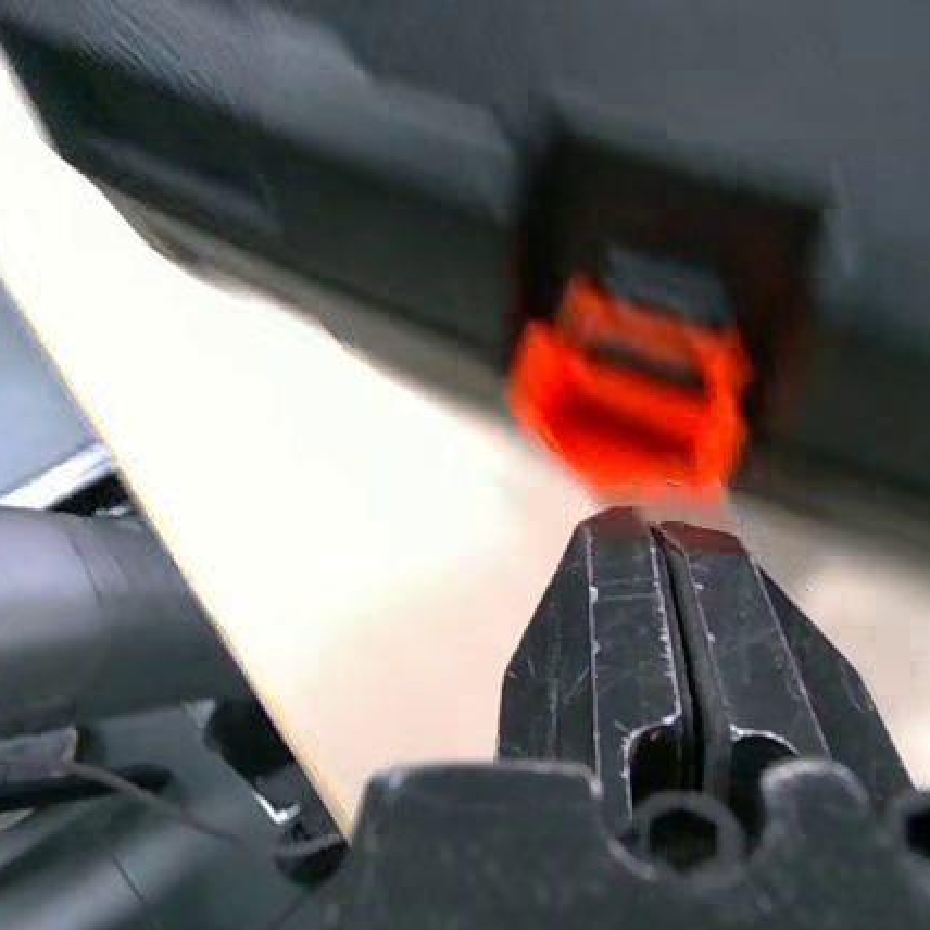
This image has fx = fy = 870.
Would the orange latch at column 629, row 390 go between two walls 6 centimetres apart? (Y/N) Y
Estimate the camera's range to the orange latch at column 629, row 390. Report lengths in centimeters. Approximately 11.3 centimetres
